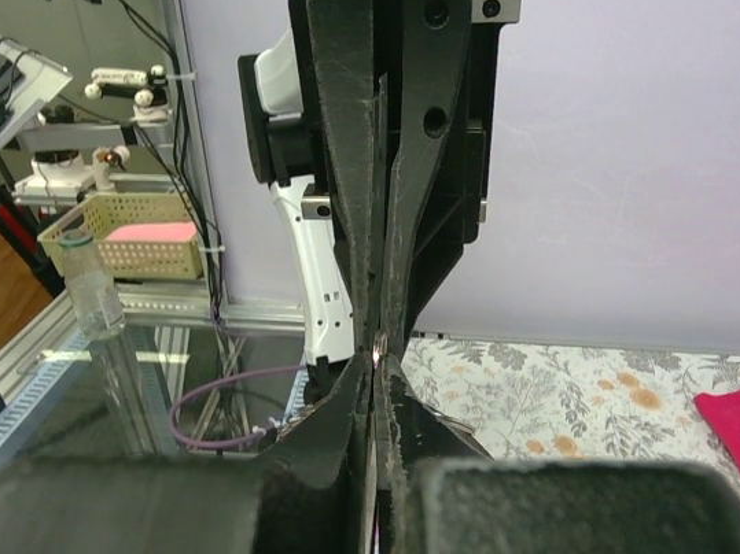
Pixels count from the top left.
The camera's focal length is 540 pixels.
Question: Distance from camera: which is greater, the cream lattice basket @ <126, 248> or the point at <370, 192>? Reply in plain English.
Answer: The farther one is the cream lattice basket @ <126, 248>.

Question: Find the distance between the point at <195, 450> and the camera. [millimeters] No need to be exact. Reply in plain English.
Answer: The depth is 655 millimetres.

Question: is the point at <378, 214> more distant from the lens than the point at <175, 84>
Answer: no

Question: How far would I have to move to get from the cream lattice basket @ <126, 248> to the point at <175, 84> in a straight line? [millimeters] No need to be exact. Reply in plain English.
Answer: 363 millimetres or so.

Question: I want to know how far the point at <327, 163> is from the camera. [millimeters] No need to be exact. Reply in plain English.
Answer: 210 millimetres from the camera.

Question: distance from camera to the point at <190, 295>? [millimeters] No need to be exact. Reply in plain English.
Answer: 948 millimetres from the camera.

